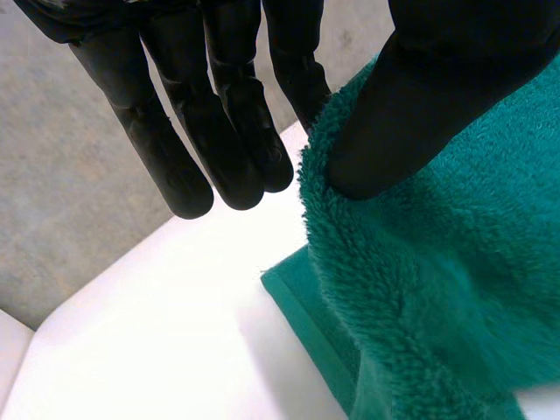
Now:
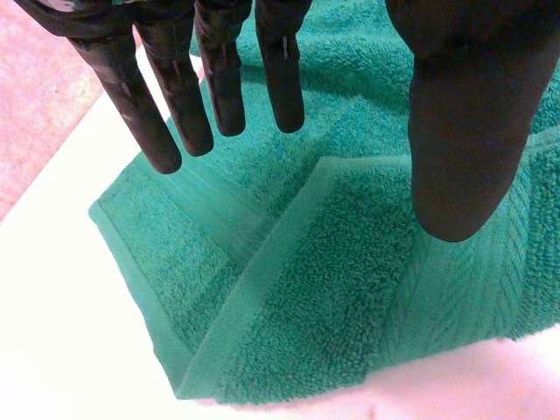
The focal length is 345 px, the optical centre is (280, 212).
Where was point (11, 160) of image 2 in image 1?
[150, 207]
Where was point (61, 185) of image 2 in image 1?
[179, 242]
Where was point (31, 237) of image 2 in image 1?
[142, 281]
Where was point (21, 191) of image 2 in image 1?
[148, 233]
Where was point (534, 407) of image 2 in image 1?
out of view
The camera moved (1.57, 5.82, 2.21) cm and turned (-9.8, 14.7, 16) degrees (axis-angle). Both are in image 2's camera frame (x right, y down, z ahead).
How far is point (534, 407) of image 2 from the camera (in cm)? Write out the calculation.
In image 1: out of view, so can't triangulate
Depth ≈ 10.4 cm
